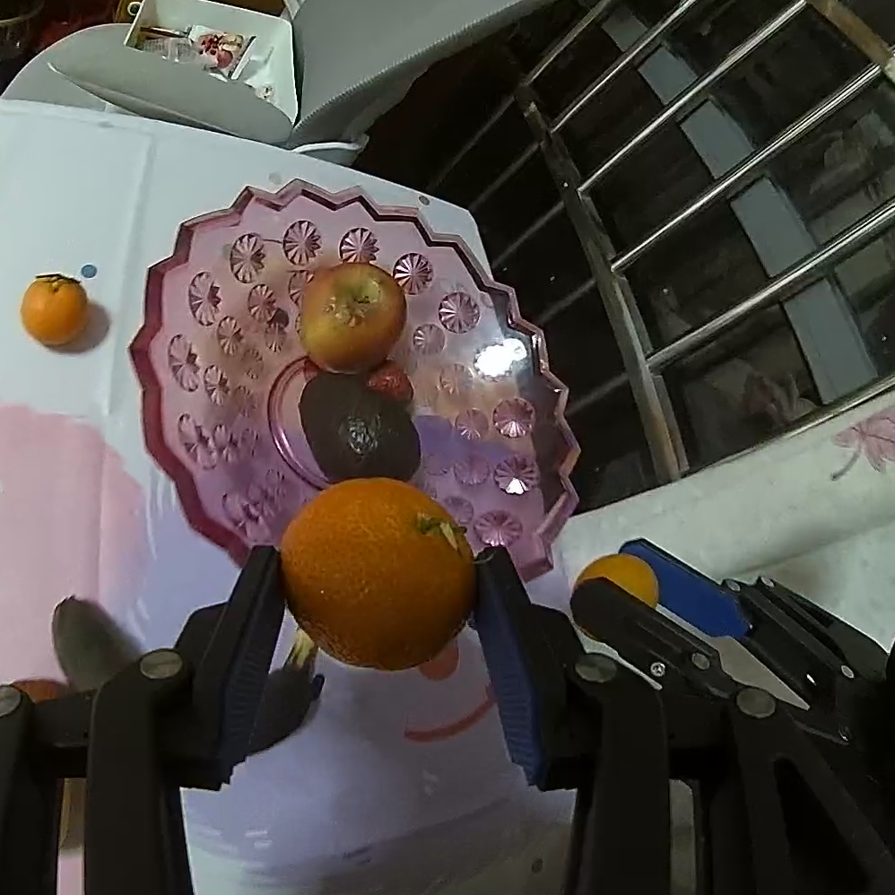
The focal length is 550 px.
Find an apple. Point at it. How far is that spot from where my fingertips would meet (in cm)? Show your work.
Where the fingertips would meet: at (369, 568), depth ≈ 13.1 cm
Apple: at (352, 318), depth ≈ 31.2 cm
Ahead = object depth - fingertip depth = 31.2 - 13.1 = 18.1 cm
Right of the fingertips ≈ -1.0 cm
Down from the fingertips ≈ -9.5 cm
Distance = √(ahead² + right² + down²) = √(18.1² + (-1.0)² + (-9.5)²) = 20.5 cm
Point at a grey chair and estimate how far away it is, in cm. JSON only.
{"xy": [375, 13], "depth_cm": 52.8}
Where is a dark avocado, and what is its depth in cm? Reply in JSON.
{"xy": [361, 435], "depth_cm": 29.9}
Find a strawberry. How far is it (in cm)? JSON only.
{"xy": [390, 381], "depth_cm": 34.4}
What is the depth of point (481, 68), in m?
0.730
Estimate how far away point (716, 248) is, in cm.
42.7
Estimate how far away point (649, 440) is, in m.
0.460
